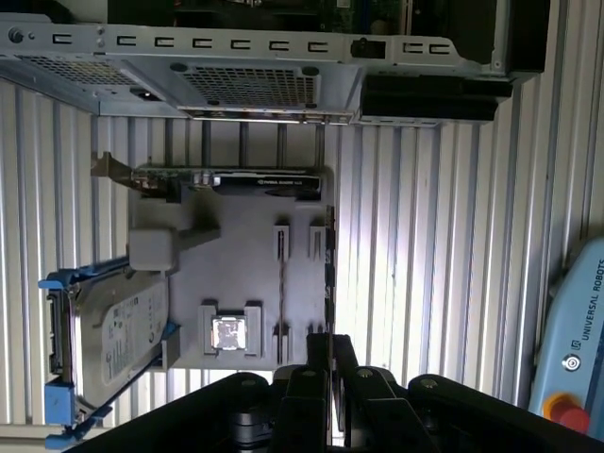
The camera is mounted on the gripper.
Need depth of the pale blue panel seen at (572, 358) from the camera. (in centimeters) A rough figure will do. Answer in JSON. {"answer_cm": 36}
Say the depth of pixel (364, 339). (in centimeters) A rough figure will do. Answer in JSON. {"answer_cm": 40}
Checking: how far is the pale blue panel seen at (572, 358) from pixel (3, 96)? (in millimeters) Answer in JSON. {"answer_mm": 627}
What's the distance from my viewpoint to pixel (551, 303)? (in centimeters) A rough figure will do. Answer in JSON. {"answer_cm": 37}
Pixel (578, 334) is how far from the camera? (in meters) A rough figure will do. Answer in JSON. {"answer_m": 0.36}
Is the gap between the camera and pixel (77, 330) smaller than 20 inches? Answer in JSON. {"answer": true}
